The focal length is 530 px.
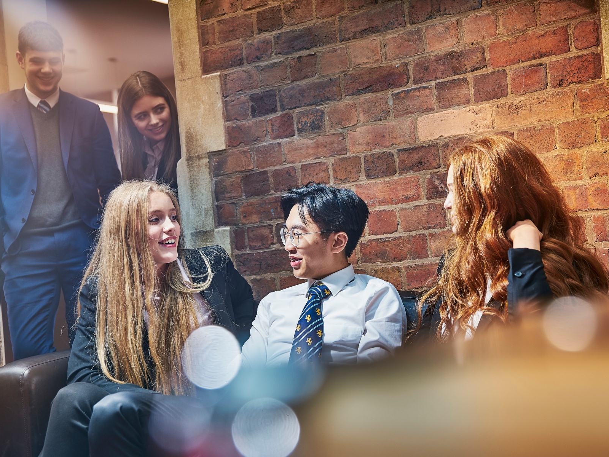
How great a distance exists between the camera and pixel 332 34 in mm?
2481

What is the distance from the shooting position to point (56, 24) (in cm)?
269

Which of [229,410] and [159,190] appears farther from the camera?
[159,190]

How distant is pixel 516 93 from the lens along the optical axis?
7.19 ft

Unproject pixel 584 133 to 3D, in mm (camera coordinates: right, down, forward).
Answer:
(1107, -375, 2107)

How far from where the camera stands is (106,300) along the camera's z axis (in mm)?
2091

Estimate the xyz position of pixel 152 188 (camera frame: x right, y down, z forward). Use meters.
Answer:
(-0.66, -0.17, 2.27)

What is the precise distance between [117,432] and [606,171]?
2016 millimetres

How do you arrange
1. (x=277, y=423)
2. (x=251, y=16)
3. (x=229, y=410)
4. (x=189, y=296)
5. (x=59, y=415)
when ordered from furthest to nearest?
(x=251, y=16) > (x=189, y=296) > (x=59, y=415) > (x=229, y=410) > (x=277, y=423)

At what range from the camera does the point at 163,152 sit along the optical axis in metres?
2.78

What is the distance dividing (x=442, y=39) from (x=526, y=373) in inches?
91.2

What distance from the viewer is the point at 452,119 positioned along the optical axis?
90.2 inches

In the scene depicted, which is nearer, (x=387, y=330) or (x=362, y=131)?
(x=387, y=330)

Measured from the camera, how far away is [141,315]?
2064mm

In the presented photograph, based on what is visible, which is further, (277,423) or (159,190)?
(159,190)

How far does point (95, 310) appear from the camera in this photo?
2098 millimetres

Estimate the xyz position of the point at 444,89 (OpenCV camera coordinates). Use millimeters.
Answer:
(608, -603, 2299)

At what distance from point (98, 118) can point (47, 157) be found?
325mm

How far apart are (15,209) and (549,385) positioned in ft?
9.14

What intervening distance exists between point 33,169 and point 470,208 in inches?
80.9

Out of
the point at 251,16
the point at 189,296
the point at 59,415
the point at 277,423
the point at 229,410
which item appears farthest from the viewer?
the point at 251,16

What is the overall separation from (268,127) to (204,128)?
0.36 meters

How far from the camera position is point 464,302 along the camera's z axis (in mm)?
1801
